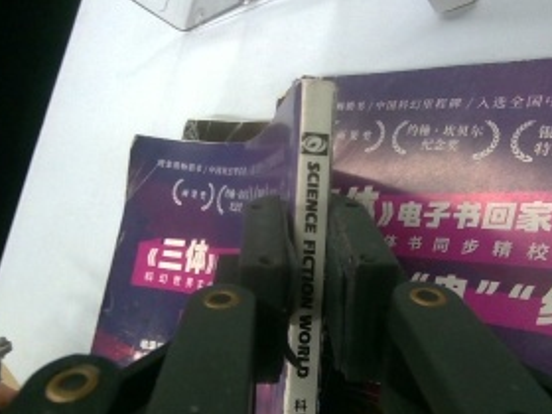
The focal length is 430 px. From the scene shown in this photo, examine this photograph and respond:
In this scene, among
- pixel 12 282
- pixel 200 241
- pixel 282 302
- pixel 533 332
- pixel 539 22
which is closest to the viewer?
pixel 282 302

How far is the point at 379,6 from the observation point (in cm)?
20.9

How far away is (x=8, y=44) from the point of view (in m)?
1.153

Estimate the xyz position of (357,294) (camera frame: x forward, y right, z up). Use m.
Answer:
(0.077, 0.014, -0.016)

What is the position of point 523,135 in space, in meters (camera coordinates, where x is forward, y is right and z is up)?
(0.138, 0.078, 0.023)

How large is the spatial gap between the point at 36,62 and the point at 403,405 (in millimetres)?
1415

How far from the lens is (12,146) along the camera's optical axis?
116.3cm

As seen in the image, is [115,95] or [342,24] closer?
[342,24]

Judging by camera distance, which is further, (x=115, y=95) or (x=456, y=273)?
(x=115, y=95)

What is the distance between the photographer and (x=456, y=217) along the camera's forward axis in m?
0.146

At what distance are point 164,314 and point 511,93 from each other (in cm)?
18.3

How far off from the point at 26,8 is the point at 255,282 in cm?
143.6

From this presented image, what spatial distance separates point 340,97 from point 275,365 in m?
0.141

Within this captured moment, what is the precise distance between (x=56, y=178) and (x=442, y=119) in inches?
16.88

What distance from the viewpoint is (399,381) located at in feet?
0.237

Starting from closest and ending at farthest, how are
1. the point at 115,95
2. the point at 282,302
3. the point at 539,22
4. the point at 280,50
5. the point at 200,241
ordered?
1. the point at 282,302
2. the point at 539,22
3. the point at 200,241
4. the point at 280,50
5. the point at 115,95

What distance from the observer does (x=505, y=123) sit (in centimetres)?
14.2

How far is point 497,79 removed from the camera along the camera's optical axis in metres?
0.148

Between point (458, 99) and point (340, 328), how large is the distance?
0.110 m

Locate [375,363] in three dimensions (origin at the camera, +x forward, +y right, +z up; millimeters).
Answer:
(81, 18, -29)

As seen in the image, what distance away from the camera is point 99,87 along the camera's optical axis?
442 mm

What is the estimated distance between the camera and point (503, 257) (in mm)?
133

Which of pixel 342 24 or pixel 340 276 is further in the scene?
pixel 342 24
